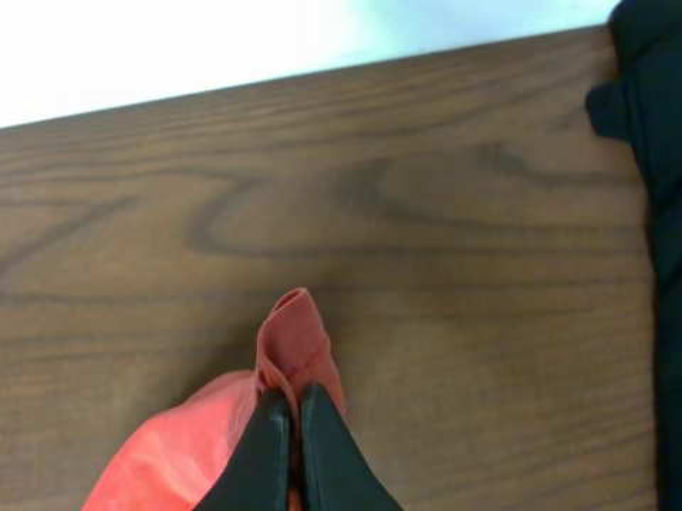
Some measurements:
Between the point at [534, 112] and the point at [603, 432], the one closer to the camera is the point at [603, 432].
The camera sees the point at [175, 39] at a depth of 0.233m.
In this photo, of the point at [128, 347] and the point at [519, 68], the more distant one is the point at [519, 68].
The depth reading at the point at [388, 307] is 0.240m.
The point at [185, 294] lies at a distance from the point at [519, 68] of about 0.228m.
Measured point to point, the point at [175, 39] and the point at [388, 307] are 0.179m apart.
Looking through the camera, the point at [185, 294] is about 0.245m away.
